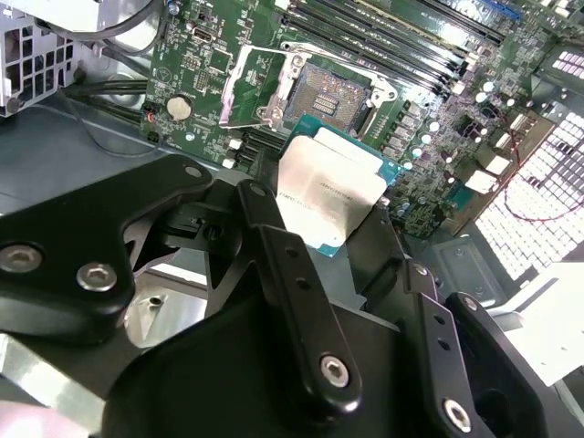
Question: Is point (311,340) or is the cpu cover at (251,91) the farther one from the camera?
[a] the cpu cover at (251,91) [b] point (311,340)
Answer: a

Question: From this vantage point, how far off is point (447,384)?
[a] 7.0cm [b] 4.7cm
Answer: a

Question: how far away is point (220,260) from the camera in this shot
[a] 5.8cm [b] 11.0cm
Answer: b

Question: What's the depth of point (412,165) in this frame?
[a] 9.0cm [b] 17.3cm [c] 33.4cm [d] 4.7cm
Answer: c

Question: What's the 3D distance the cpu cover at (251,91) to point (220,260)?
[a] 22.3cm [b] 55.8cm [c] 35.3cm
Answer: a

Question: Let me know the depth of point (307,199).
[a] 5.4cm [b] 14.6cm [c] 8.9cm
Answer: b

